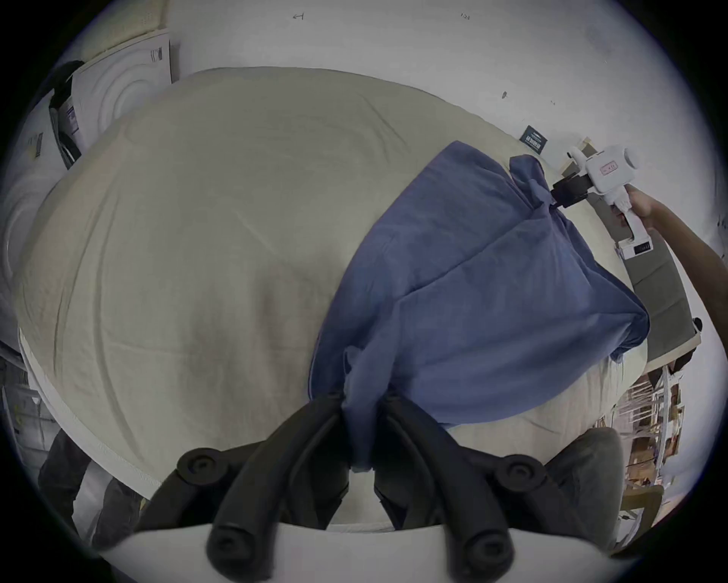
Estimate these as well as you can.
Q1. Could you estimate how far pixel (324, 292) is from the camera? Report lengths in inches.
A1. 5.8 in

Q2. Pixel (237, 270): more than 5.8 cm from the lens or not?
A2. yep

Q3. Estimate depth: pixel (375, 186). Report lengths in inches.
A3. 7.6 in

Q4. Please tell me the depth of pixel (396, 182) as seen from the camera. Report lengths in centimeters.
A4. 20.3 cm

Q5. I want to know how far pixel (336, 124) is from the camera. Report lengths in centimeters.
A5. 23.5 cm

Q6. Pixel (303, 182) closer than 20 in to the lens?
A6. yep

